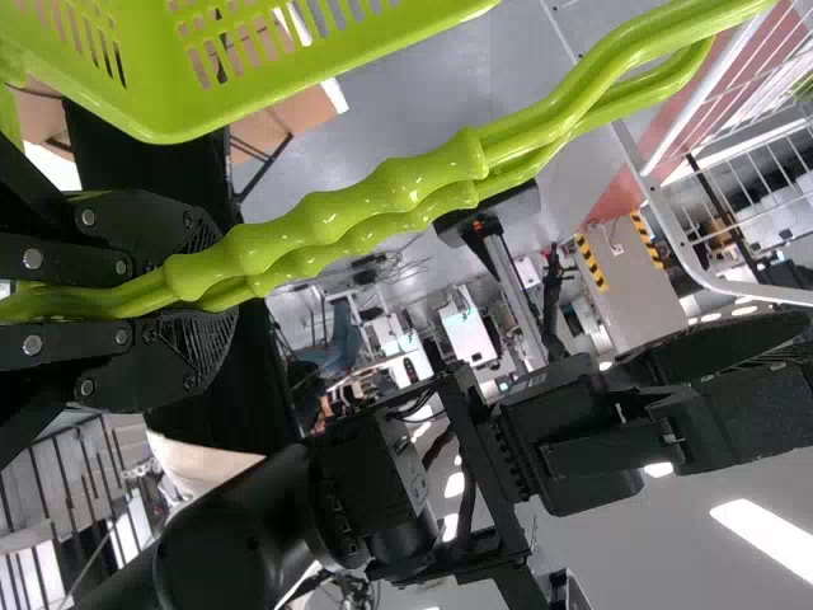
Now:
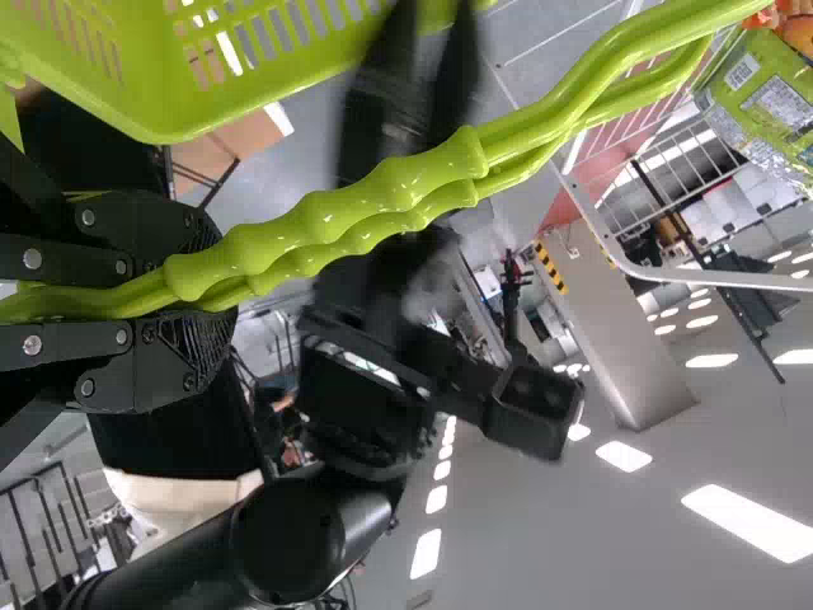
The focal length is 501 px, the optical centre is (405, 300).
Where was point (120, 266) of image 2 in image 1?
on the gripper
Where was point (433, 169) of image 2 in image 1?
moved
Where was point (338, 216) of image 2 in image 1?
moved
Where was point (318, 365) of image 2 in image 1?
moved
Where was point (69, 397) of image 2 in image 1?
on the gripper
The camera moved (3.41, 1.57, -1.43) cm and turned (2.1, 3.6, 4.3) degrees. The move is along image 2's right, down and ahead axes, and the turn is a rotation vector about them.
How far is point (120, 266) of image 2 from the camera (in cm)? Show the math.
Match in image 1: it moves with the camera, so can't triangulate
Depth ≈ 15.5 cm
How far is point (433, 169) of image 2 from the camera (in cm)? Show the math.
Match in image 1: it moved, so can't triangulate
Depth ≈ 13.7 cm
